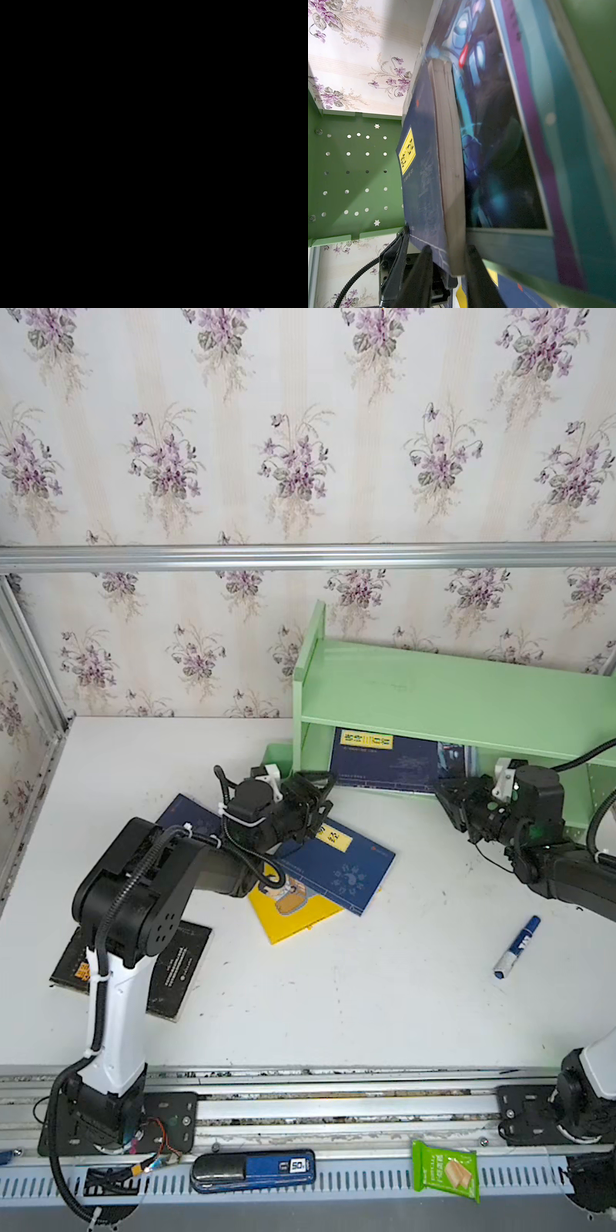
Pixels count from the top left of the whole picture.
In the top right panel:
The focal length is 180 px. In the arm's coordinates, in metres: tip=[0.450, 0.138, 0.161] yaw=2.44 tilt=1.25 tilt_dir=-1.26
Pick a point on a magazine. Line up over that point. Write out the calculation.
Magazine: at (505, 132)
Where the gripper would land: (454, 252)
Error right in the image: about 0.030 m
Error up in the image: about 0.056 m
Image right, in the arm's axes = (cos(yaw), sin(yaw)) = (cos(2.44), sin(2.44)) = (-0.764, 0.645)
Image up, in the arm's axes = (-sin(yaw), cos(yaw)) = (-0.645, -0.764)
Move = error right * image right + error up * image up = 0.030 * (-0.764, 0.645) + 0.056 * (-0.645, -0.764) = (-0.059, -0.023) m
Goal = tip + move = (0.450, 0.138) + (-0.059, -0.023) = (0.391, 0.115) m
Distance to move = sqrt((-0.059)^2 + (-0.023)^2) = 0.063 m
Already lined up (within 0.02 m)? 0.063 >= 0.02, so no
